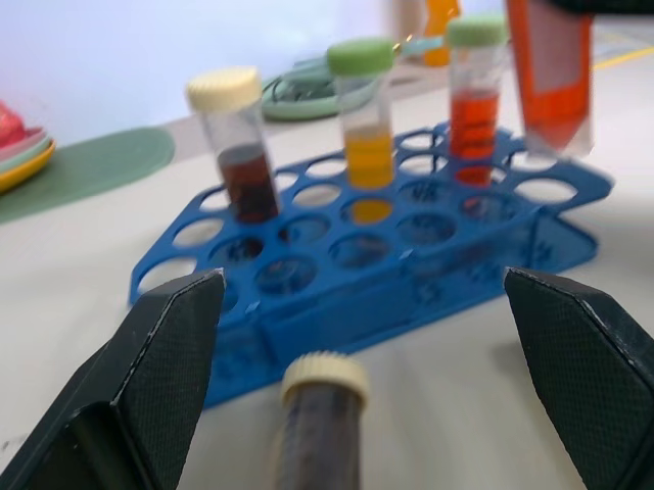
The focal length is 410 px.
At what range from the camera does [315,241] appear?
19.8cm

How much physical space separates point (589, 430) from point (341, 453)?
8.0 cm

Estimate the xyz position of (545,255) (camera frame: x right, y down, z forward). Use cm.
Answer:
(12.1, 0.5, 22.4)

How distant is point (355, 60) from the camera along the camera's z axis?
7.50 inches

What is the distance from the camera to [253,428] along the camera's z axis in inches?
6.78

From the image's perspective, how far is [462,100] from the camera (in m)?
0.232

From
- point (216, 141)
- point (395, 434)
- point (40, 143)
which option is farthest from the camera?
point (40, 143)

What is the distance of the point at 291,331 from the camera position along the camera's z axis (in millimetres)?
178

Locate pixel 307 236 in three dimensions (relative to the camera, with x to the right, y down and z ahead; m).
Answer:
(-0.010, -0.005, 0.212)

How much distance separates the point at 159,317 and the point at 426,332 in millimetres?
157

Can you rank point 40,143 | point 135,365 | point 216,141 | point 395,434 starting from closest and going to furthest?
1. point 135,365
2. point 395,434
3. point 216,141
4. point 40,143

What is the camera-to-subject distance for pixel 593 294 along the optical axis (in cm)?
7.2

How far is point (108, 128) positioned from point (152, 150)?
0.129m

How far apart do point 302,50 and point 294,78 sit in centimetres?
11.4

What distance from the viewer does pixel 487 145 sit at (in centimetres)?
24.4

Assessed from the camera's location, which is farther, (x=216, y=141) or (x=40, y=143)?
(x=40, y=143)

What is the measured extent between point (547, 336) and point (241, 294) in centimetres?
12.3

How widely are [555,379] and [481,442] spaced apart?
3.42 inches

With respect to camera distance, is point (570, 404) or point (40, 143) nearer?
point (570, 404)

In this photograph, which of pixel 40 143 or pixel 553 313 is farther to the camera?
pixel 40 143

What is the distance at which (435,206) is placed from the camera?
207 mm

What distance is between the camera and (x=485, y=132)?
9.44 inches

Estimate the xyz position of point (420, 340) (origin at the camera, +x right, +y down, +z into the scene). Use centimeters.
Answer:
(4.6, 4.6, 19.8)
